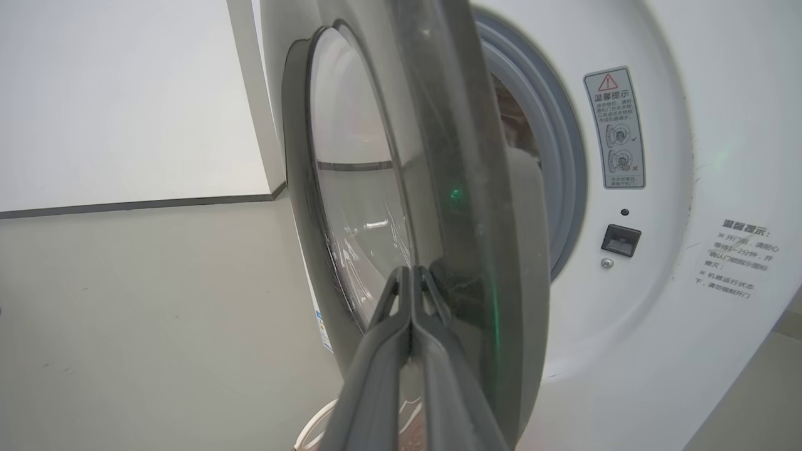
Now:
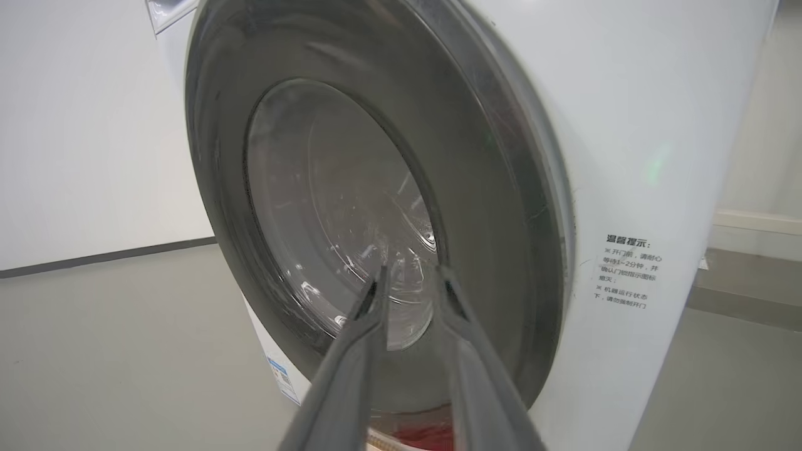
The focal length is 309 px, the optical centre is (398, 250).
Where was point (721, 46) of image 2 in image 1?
out of view
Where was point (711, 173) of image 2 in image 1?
out of view
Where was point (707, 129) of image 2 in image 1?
out of view
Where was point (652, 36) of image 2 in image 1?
out of view
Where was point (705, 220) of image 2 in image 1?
out of view
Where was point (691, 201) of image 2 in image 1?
out of view
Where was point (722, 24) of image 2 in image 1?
out of view
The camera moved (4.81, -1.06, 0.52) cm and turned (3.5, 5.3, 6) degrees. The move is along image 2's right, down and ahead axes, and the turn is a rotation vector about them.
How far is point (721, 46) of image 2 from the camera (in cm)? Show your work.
Match in image 1: out of view, so can't triangulate
Depth ~ 13.1 cm
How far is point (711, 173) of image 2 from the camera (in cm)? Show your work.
Match in image 1: out of view, so can't triangulate
Depth ~ 14.6 cm
